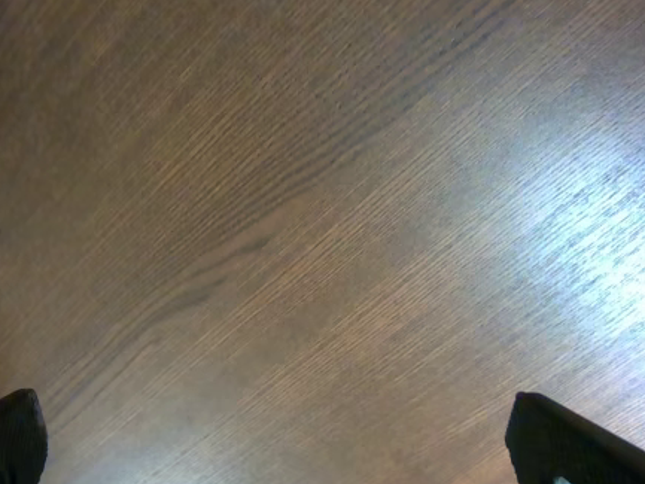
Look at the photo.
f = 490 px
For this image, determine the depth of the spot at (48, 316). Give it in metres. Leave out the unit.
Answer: 0.290
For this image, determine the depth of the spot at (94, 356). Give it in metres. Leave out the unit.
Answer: 0.302
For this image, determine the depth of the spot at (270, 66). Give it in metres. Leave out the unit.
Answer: 0.247
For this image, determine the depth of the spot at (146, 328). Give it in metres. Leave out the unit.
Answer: 0.296
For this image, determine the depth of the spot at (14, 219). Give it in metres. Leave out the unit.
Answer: 0.268
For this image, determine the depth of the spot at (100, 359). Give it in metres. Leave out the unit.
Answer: 0.303
